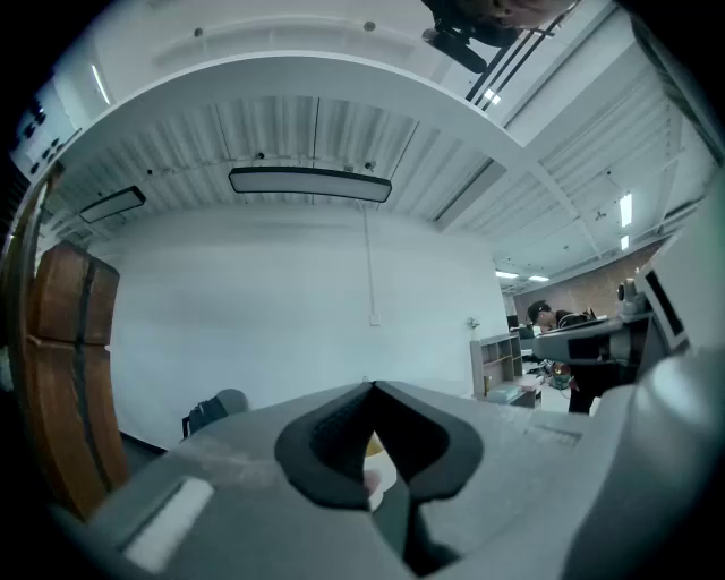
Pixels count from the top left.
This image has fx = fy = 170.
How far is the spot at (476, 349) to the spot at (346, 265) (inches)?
I get 62.3 inches.
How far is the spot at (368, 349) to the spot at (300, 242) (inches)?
I get 43.5 inches.
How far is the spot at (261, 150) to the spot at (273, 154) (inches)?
I get 4.1 inches.
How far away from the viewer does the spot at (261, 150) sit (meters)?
Estimated at 0.945 meters.
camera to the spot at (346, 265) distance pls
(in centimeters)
Depth: 151.0 centimeters.
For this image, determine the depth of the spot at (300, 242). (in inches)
Its depth is about 56.9 inches.
